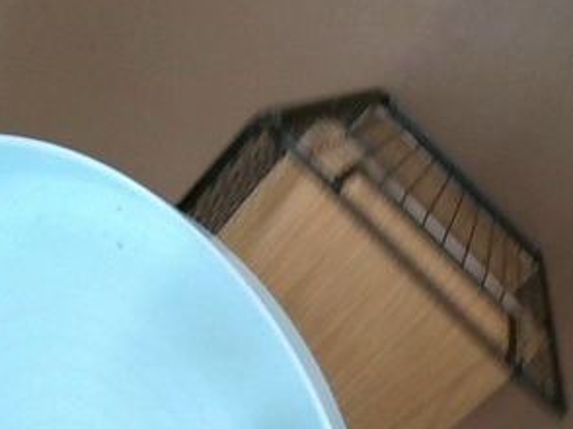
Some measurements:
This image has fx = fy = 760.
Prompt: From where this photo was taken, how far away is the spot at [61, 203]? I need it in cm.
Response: About 18.5 cm

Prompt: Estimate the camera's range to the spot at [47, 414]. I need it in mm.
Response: About 200 mm

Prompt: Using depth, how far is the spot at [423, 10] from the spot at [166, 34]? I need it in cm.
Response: About 17.3 cm

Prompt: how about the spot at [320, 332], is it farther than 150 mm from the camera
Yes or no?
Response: Yes

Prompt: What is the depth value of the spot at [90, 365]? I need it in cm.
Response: About 19.2 cm

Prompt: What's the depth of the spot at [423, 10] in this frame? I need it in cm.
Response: About 48.9 cm

